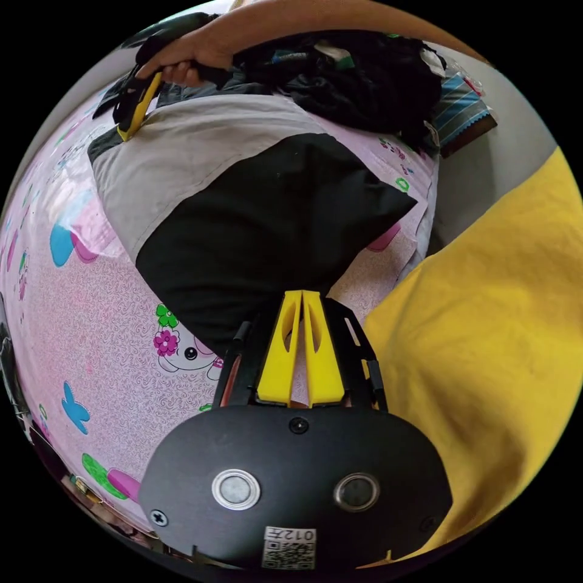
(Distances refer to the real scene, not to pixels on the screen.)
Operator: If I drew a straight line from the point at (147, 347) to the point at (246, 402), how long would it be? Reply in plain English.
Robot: Just about 190 millimeters.
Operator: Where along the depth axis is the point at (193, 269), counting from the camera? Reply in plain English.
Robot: Roughly 139 millimeters.
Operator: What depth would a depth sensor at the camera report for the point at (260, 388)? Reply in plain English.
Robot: 62 millimeters, roughly.
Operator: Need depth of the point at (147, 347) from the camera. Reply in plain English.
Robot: About 156 millimeters from the camera.
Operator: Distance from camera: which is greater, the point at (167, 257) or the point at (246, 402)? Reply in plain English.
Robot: Farther: the point at (167, 257)
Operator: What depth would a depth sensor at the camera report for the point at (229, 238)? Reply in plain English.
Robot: It's 146 millimeters away.
